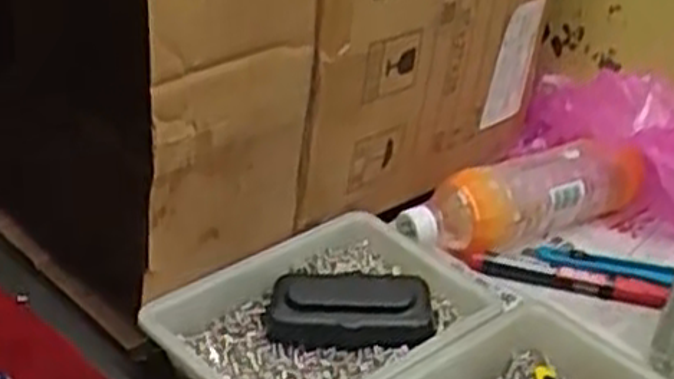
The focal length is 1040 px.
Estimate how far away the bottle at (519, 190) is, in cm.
81.2
